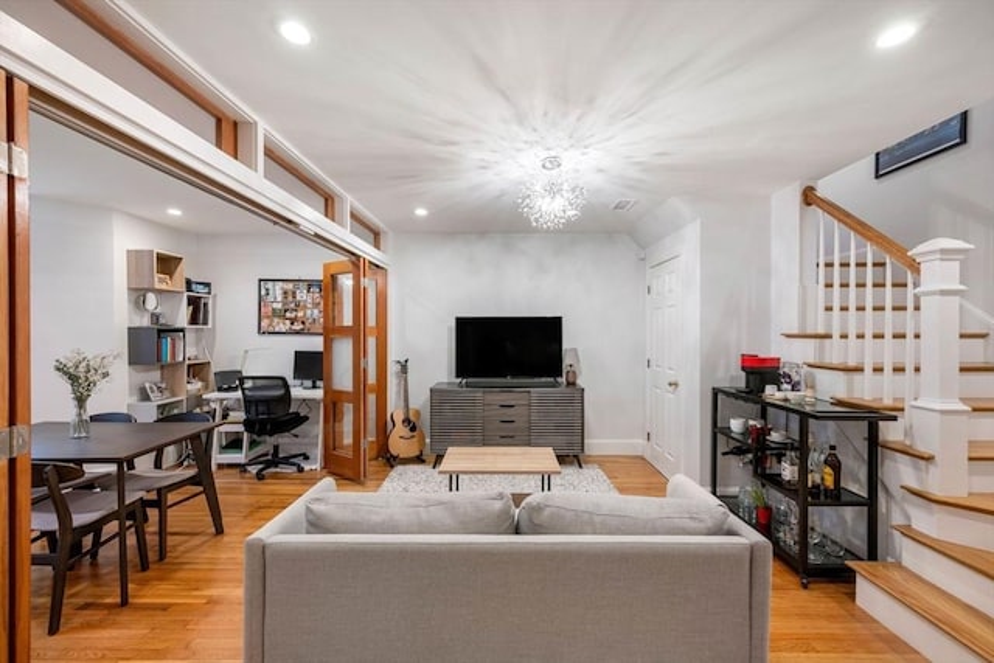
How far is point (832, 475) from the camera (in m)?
2.544
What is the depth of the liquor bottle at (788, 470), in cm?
273.0
